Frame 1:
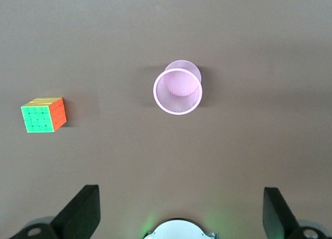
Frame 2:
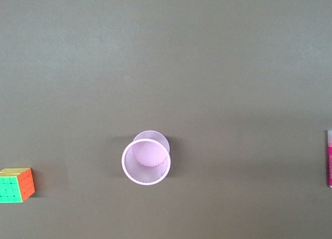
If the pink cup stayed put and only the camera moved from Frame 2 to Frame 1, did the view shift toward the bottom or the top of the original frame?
The bottom.
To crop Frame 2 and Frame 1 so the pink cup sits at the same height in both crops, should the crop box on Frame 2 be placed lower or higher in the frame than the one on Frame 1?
Lower.
